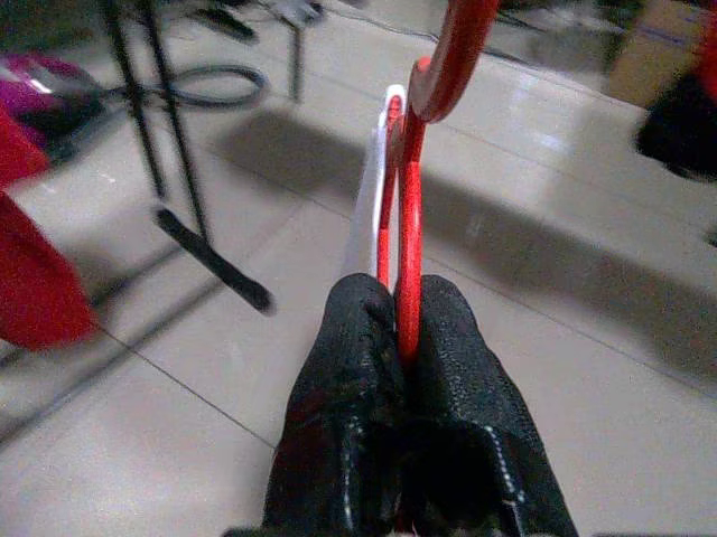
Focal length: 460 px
Tell me the distance from the viewpoint to the spot at pixel (x=96, y=374). Tell me briefly.
83.6cm, roughly.
Depth of the spot at pixel (x=421, y=314) from the viewer? Tell me briefly.
About 7.5cm.
Give an estimate of the distance between the spot at pixel (x=421, y=314) and the spot at pixel (x=131, y=398). Tell me briefly.
I'd say 89.1cm.
Find the depth of the spot at pixel (x=131, y=398). Tell me briefly.
81.9cm or so.
How much extra depth does the spot at pixel (x=184, y=157) have over the spot at pixel (x=85, y=499)? Tell me briefly.
The gap is 16.8cm.
